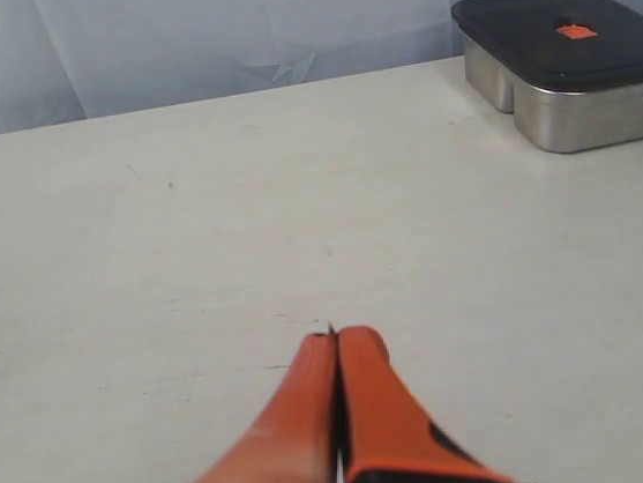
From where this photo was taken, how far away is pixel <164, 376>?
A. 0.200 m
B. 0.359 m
B
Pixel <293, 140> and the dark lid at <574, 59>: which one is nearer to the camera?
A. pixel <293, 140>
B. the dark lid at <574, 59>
B
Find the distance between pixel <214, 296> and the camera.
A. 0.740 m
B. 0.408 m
B
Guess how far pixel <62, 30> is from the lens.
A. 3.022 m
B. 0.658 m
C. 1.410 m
B
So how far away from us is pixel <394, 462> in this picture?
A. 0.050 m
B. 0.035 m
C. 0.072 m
C
